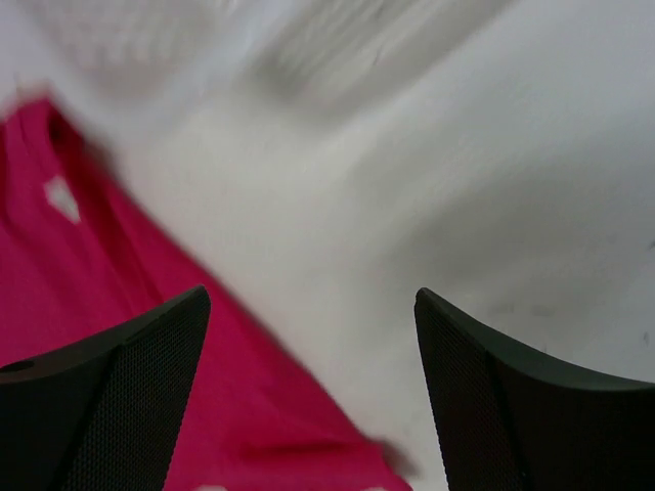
Distance from camera to the surface at (184,121): does it exceed 57 cm?
no

Distance from camera to the surface at (195,474): does it exceed 20 cm?
yes

Distance from camera to the surface at (338,300): does it exceed 60 cm?
no

Distance from camera to the surface at (620,74): does it exceed 44 cm?
no

Distance from camera to the surface at (253,291): does it exceed 60 cm?
no

